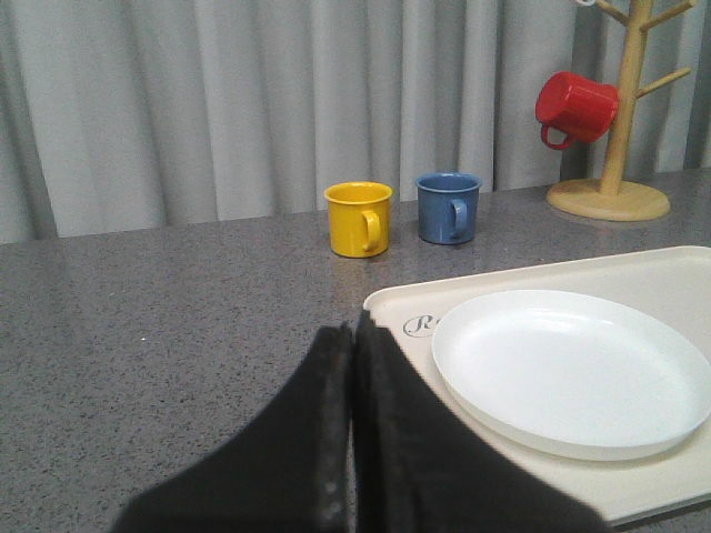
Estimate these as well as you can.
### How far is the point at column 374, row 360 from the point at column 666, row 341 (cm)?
approx. 38 centimetres

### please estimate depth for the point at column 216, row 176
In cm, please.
approx. 73 centimetres

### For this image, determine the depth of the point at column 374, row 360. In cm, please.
approx. 10 centimetres

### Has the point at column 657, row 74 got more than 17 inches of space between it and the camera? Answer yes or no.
yes

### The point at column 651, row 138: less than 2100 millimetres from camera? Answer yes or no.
yes

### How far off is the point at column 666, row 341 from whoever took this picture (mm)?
approx. 409 millimetres

